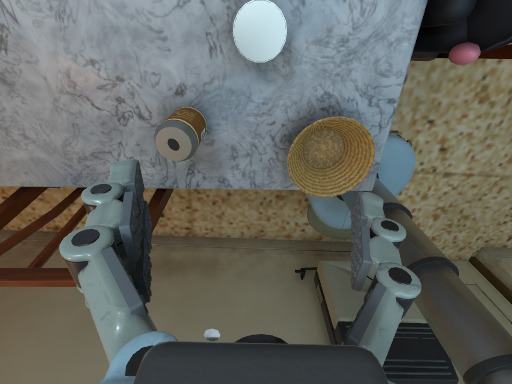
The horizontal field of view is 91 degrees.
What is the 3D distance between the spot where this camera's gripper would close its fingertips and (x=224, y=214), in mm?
1381

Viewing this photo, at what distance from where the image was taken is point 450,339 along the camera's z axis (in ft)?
1.662

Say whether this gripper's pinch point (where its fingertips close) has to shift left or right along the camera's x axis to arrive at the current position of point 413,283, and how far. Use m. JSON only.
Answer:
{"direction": "right", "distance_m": 0.058}

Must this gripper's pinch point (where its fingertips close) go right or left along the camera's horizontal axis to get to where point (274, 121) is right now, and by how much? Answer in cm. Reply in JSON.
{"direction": "right", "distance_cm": 3.8}

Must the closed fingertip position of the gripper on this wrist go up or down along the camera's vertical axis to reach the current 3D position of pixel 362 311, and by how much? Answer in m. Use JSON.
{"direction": "down", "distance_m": 0.034}

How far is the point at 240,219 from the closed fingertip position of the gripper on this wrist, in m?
1.394

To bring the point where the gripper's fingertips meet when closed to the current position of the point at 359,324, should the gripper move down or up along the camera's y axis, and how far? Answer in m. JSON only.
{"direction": "down", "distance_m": 0.036}

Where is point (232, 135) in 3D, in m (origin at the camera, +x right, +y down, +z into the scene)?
(-0.046, -0.112, 0.499)

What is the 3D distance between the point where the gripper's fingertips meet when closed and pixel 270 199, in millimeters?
1317

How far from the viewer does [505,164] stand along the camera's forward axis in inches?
53.76

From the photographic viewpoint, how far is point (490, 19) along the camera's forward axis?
0.379 meters

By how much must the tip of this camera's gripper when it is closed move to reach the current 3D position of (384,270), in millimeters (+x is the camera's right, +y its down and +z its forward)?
(50, 25, -52)

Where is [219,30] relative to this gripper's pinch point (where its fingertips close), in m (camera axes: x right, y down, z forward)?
(-0.057, -0.267, 0.266)

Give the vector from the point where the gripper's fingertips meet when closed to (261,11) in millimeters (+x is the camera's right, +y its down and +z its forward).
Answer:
(10, -238, 182)

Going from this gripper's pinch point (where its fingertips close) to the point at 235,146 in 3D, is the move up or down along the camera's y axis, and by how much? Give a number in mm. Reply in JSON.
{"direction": "up", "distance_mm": 96}

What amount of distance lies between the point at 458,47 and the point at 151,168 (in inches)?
23.89

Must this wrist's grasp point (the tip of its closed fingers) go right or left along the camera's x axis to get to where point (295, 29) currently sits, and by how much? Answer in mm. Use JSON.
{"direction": "right", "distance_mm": 67}

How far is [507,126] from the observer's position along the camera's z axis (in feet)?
4.136

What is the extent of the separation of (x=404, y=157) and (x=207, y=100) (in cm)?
92.5

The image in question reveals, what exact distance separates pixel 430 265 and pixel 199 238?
4.064ft
